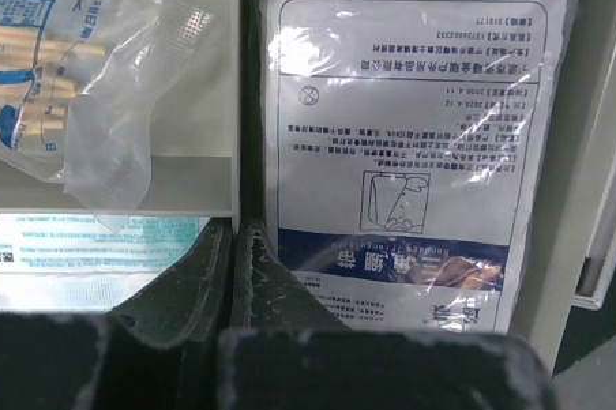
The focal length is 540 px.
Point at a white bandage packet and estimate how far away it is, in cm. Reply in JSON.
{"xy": [408, 90], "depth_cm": 11.5}
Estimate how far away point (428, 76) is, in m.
0.114
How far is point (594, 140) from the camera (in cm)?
11.7
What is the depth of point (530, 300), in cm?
13.7
